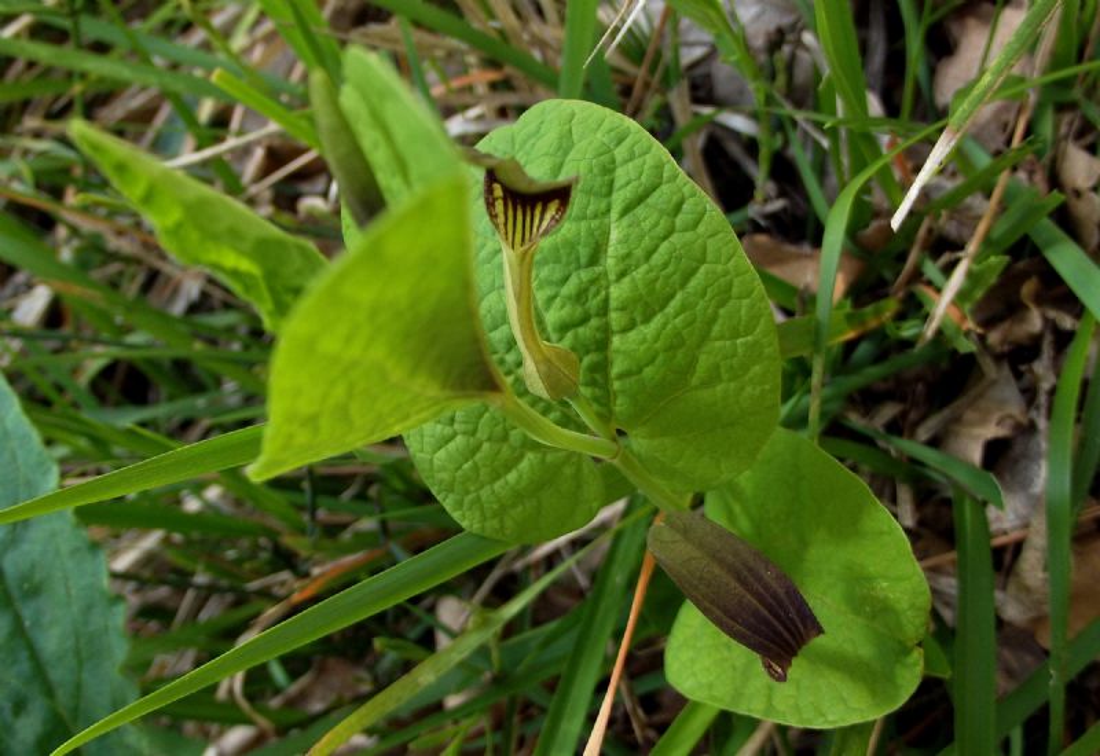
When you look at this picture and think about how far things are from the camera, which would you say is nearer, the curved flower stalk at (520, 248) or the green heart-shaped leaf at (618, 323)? the curved flower stalk
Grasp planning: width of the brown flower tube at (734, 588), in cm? 1.0 centimeters
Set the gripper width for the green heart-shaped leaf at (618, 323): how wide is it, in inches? 2.0 inches
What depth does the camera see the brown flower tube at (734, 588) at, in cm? 20.8 centimeters
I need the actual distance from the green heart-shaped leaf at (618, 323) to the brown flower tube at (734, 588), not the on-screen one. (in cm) 3.7 centimeters
